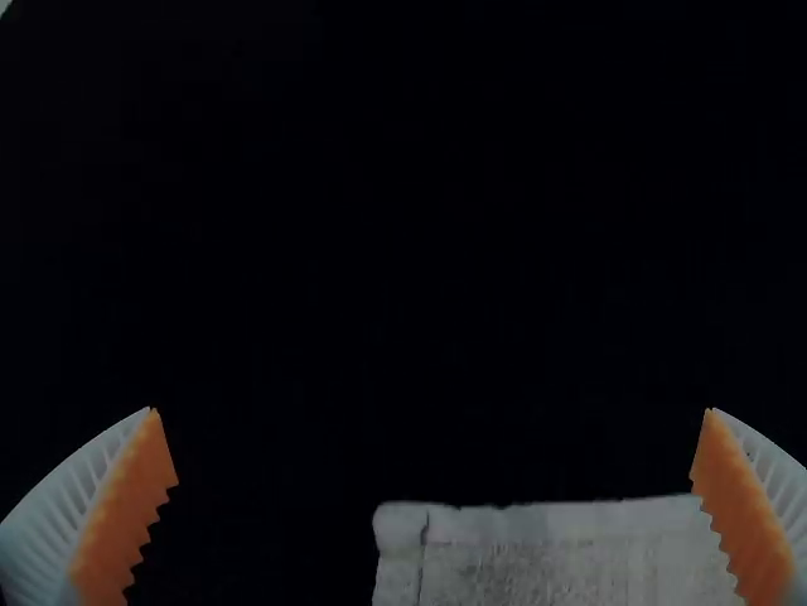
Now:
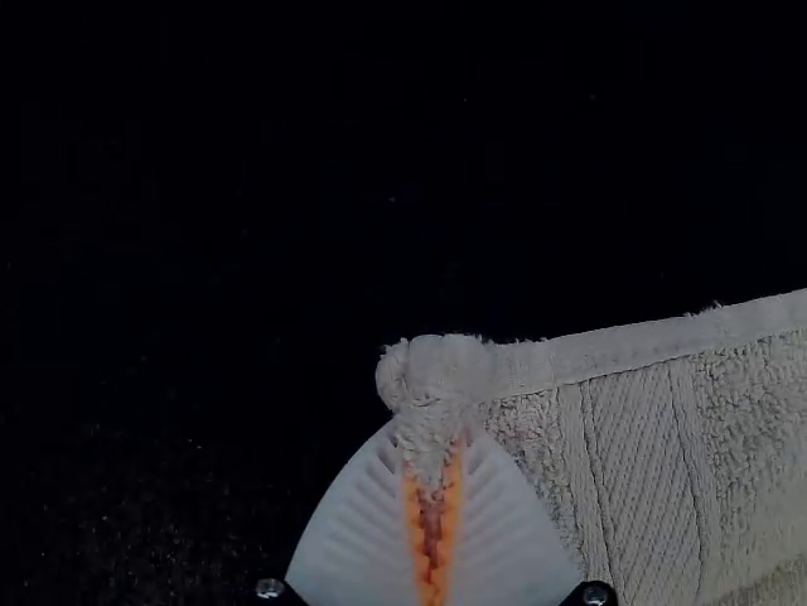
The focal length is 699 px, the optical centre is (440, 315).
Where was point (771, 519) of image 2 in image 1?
out of view
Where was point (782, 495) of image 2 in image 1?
out of view
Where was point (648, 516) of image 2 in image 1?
out of view
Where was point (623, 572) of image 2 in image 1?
out of view
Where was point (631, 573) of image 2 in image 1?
out of view
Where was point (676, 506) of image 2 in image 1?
out of view
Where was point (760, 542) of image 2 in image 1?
out of view
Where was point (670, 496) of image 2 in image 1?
out of view
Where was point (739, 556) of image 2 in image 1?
out of view
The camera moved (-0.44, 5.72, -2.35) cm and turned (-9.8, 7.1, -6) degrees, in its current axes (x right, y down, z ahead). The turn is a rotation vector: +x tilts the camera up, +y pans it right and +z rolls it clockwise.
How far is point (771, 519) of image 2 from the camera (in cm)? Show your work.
Match in image 1: out of view, so can't triangulate
Depth: about 14.7 cm
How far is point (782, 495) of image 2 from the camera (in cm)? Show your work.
Match in image 1: out of view, so can't triangulate
Depth: about 14.9 cm
